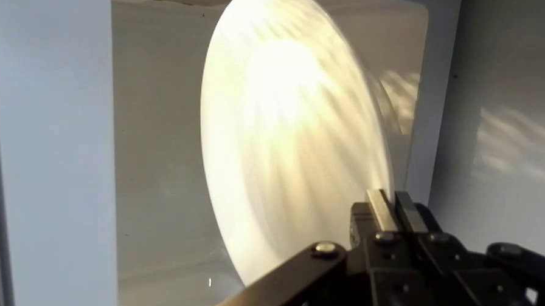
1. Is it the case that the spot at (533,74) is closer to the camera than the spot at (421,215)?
No
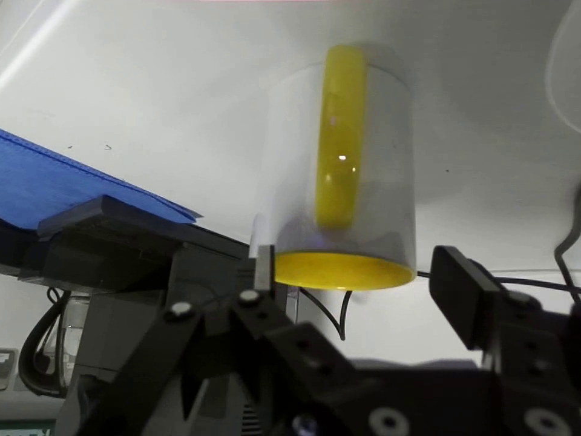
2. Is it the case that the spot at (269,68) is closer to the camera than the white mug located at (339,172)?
No
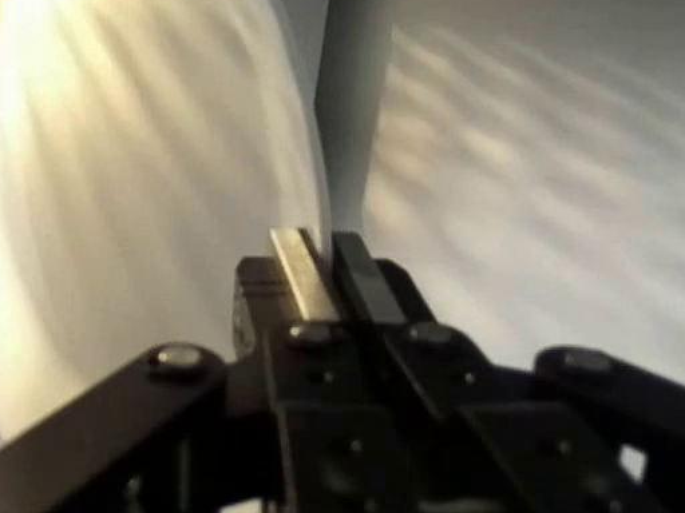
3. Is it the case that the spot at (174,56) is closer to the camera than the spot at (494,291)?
Yes
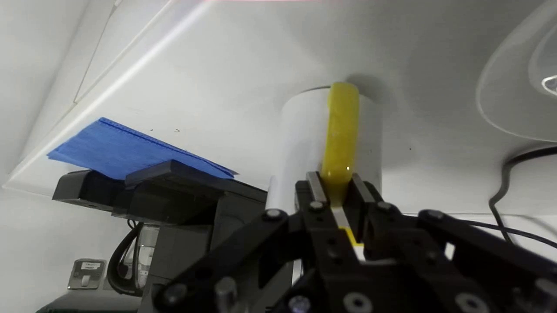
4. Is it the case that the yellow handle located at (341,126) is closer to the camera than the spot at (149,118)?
Yes
